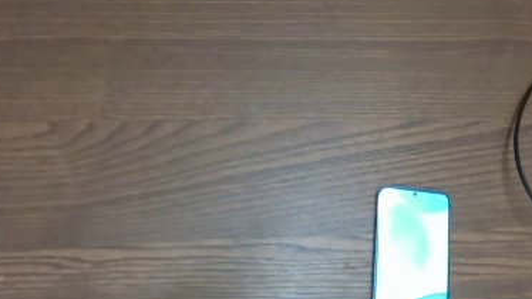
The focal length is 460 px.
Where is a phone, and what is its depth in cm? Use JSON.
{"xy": [411, 282], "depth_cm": 44.9}
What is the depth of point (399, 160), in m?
0.481
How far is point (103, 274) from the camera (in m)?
0.417
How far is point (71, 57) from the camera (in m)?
0.454
